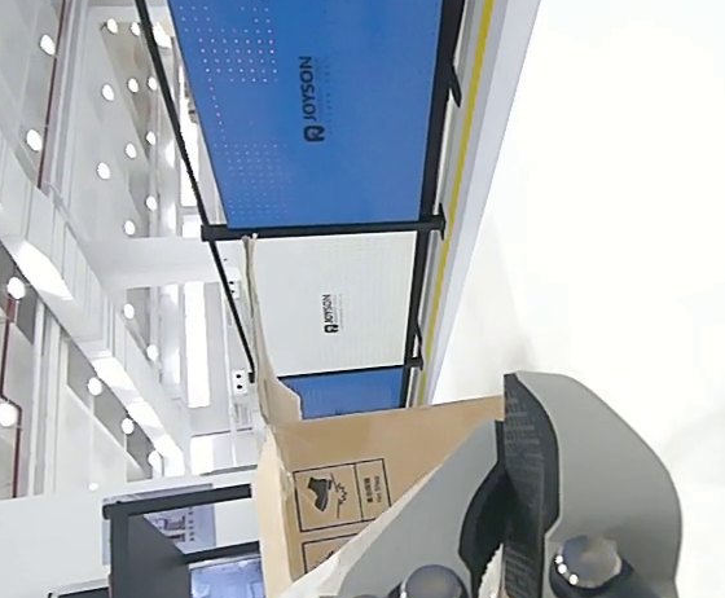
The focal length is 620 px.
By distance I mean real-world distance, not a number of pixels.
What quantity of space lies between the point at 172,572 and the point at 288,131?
5.825 ft

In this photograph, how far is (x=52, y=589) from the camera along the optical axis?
10.718ft

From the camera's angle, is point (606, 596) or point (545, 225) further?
point (545, 225)

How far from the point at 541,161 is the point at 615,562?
30.0 cm

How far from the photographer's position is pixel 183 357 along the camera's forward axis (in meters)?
6.27

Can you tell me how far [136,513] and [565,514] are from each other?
3.453ft

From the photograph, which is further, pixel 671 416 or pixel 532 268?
pixel 532 268

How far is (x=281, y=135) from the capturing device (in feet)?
8.43

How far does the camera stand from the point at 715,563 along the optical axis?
7.65 inches

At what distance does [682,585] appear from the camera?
219 millimetres

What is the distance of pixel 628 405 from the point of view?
10.16 inches

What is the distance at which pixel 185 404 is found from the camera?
6182 millimetres

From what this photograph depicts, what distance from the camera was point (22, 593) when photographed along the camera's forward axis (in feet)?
10.72

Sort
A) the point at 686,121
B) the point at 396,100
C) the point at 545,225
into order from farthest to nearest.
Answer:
the point at 396,100 → the point at 545,225 → the point at 686,121

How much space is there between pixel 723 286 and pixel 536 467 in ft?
0.41

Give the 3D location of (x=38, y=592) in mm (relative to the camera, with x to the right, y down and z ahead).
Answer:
(-1550, 1428, 3267)

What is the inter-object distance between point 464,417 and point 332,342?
3170 mm

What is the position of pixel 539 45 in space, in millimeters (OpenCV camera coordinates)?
(89, -131, 333)

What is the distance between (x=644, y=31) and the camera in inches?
8.90

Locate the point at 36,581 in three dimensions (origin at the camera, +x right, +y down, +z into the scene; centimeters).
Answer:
(-156.1, 138.5, 329.0)

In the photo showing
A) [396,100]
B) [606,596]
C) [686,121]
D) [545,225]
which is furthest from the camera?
[396,100]

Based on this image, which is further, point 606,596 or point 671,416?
point 671,416

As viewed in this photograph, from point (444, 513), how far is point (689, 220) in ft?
0.52
